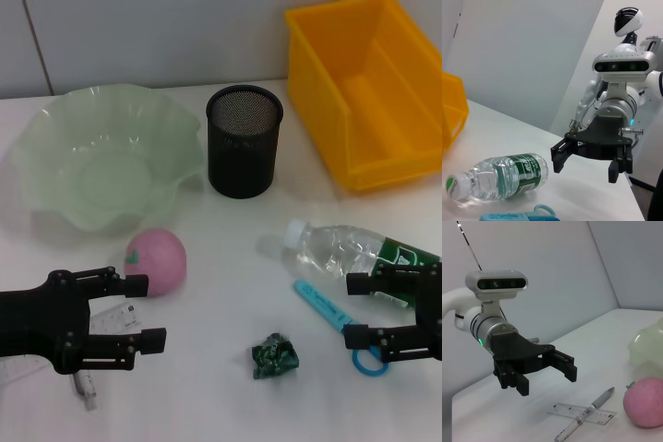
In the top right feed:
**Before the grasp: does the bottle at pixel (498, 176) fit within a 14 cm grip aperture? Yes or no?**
Yes.

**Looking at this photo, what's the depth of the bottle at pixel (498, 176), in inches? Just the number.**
15.2

